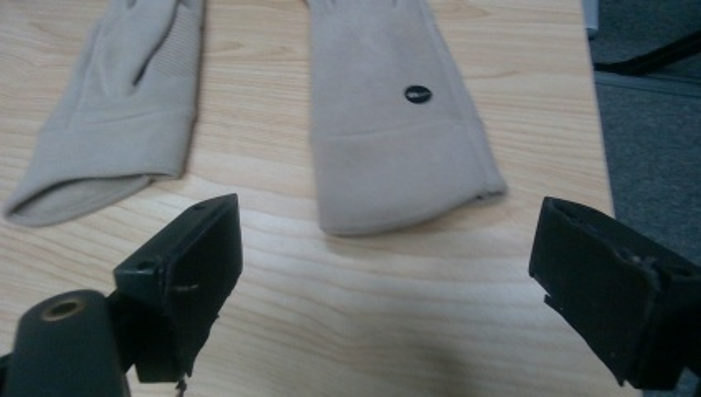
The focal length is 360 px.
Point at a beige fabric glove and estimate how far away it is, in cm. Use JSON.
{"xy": [405, 161], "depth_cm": 16.8}
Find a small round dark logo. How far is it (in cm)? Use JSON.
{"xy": [417, 95], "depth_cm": 19.0}
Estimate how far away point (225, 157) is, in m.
0.19
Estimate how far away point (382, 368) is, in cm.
13.1
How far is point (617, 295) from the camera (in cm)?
6.7
